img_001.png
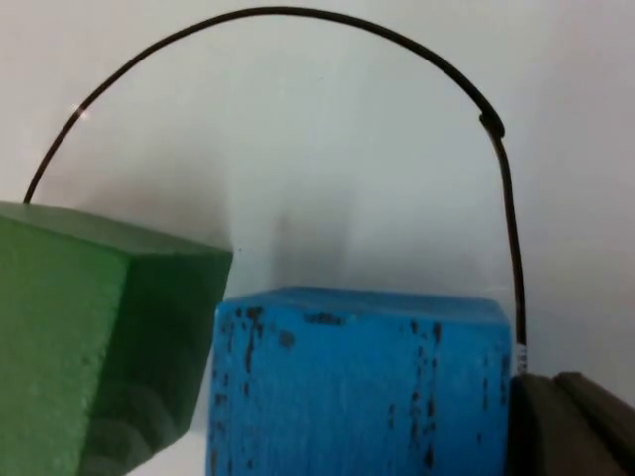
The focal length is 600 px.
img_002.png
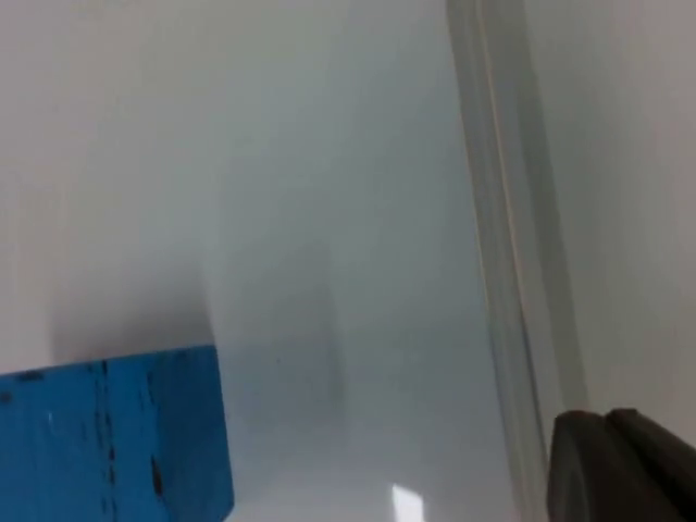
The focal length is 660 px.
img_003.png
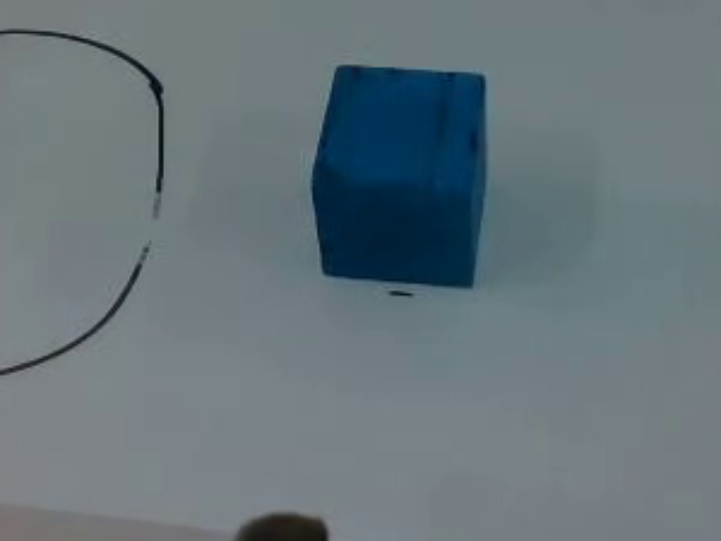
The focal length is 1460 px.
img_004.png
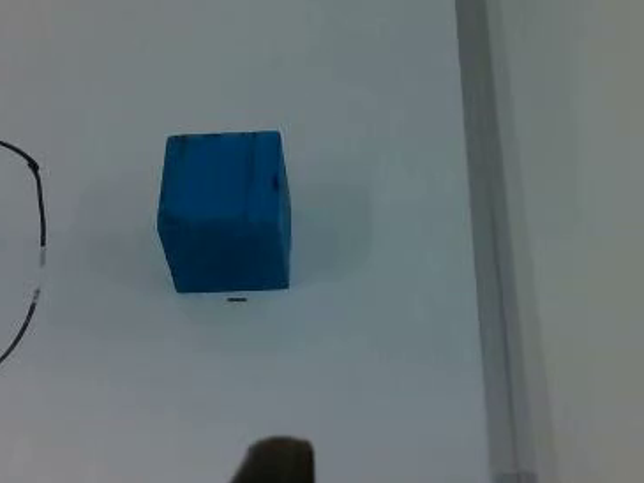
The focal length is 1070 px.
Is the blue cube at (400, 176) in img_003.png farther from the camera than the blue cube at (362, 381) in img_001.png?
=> Yes
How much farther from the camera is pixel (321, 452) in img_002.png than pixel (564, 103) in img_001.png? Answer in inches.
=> 2.3 inches
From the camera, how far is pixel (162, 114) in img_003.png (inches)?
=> 20.7 inches
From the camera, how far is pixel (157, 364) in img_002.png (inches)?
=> 6.3 inches
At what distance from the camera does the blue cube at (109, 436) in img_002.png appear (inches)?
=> 6.0 inches
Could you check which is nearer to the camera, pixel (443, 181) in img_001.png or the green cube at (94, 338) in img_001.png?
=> The green cube at (94, 338) in img_001.png
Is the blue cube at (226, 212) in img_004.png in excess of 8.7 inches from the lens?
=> Yes
